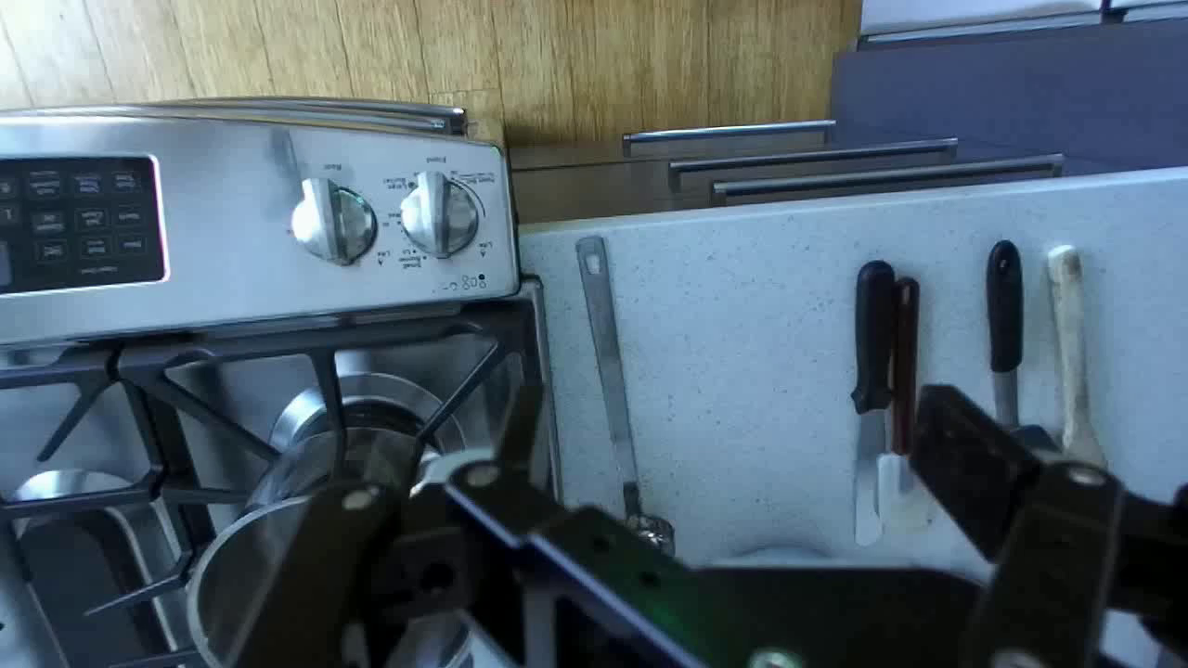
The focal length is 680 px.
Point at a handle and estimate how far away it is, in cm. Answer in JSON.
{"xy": [876, 276], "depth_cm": 53.7}
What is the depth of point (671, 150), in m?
1.030
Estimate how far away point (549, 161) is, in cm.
109.4
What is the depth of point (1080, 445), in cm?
62.0
